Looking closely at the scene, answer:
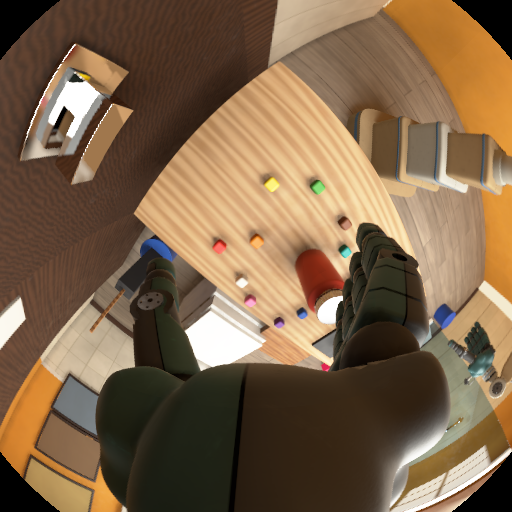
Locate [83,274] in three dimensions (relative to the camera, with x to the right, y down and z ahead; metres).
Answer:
(-0.815, 0.087, 0.660)

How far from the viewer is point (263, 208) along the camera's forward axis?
1.367 ft

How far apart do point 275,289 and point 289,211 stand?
0.210 meters

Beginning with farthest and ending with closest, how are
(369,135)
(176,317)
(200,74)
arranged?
(369,135)
(200,74)
(176,317)

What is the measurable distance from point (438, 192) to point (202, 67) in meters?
1.906

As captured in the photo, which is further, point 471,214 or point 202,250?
point 471,214

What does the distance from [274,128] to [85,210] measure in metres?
0.538

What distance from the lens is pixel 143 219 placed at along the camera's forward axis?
421 millimetres

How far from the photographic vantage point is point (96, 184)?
36.1 cm

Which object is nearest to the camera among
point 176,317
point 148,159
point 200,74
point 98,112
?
point 176,317

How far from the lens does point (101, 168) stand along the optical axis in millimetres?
334

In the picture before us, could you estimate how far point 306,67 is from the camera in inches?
30.85

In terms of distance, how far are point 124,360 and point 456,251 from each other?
12.387ft

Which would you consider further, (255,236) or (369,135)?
(369,135)

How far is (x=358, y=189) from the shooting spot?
0.393 m

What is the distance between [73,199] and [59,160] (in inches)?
8.34

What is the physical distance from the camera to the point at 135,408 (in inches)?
1.21

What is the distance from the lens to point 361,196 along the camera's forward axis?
400 millimetres

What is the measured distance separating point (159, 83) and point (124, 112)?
19.7 centimetres

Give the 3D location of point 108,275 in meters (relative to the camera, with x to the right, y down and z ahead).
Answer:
(-1.082, 0.143, 1.134)

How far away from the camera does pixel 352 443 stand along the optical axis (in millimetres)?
16

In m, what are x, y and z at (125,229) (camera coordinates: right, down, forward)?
(-0.699, -0.142, 0.872)

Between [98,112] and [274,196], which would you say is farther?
[274,196]
